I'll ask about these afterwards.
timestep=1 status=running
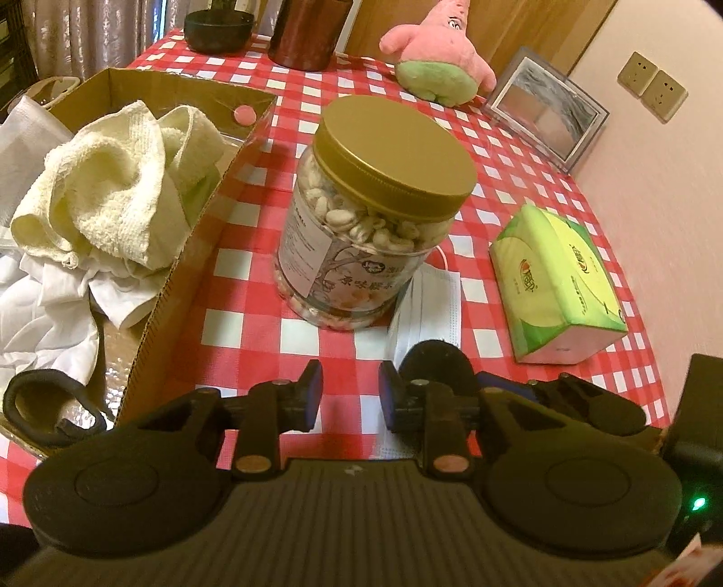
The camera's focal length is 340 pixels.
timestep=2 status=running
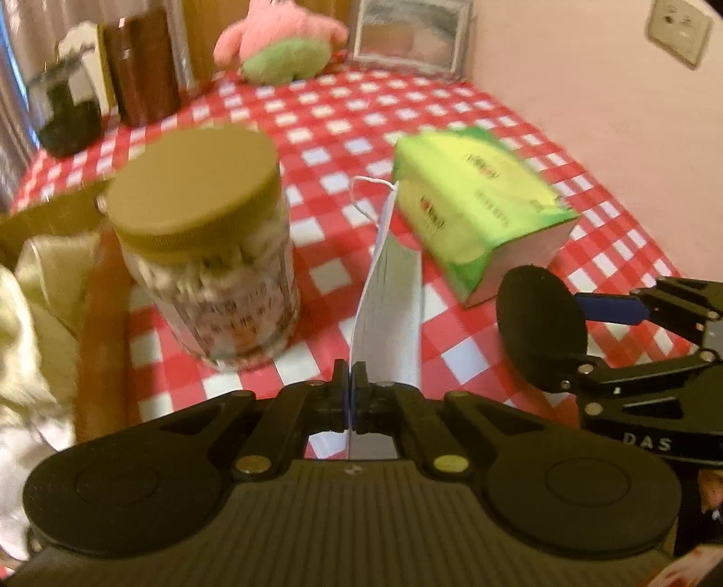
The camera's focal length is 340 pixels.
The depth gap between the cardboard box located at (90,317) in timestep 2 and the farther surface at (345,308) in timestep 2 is three inches.
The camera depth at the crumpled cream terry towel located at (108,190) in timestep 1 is five inches.
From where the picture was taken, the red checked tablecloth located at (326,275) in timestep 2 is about eleven inches away.
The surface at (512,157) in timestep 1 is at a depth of twenty inches.
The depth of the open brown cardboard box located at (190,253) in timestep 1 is seven inches.
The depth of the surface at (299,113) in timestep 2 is seventeen inches.
